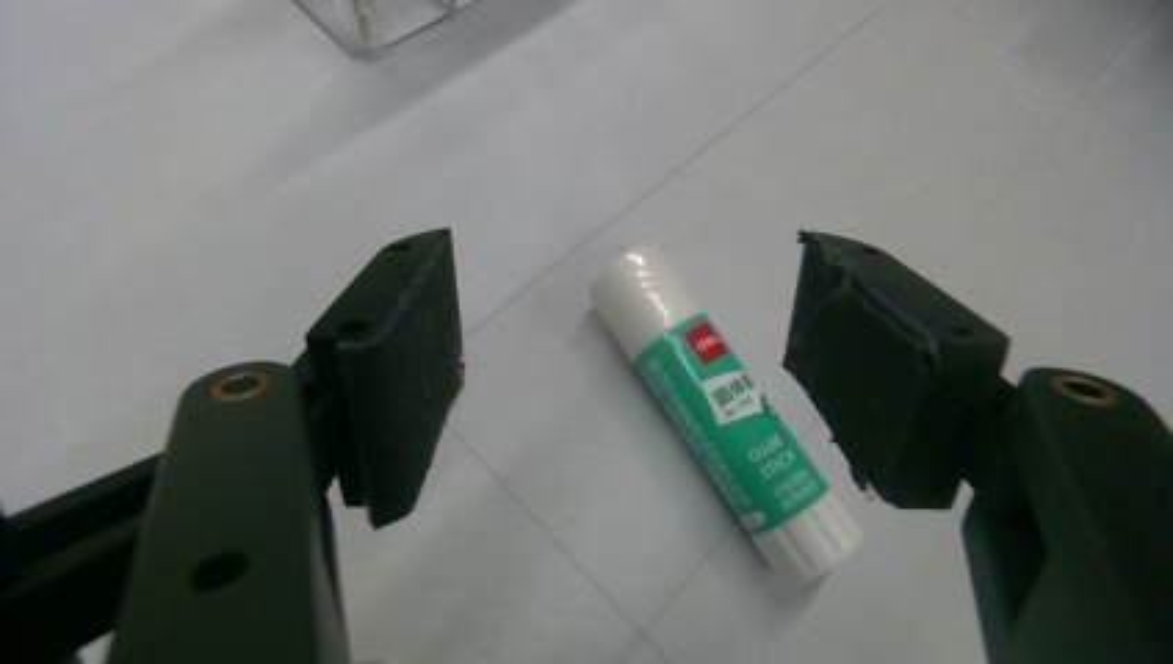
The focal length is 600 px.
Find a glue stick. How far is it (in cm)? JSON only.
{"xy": [795, 518], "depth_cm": 14.9}
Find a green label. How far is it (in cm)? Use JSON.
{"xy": [759, 466], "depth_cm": 15.1}
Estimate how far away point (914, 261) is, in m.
0.216
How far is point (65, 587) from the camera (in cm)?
6.1
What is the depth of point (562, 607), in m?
0.153
